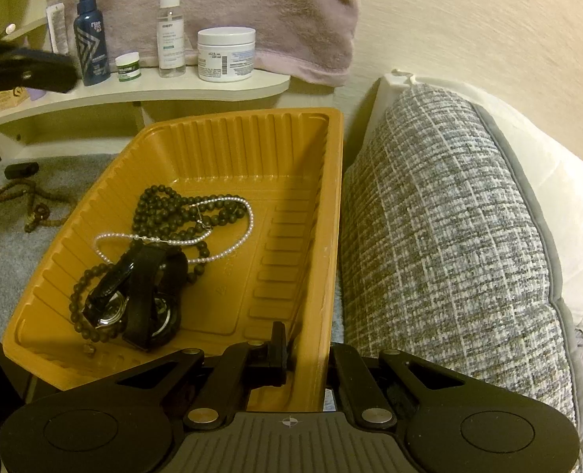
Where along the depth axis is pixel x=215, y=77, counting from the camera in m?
0.274 metres.
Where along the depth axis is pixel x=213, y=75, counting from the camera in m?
0.272 metres.
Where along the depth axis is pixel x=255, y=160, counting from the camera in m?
0.285 metres.
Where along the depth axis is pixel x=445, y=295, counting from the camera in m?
0.150 metres.
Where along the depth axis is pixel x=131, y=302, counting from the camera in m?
0.169 metres.
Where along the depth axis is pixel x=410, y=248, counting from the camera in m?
0.179 metres.
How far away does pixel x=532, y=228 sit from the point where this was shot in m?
0.139 metres.
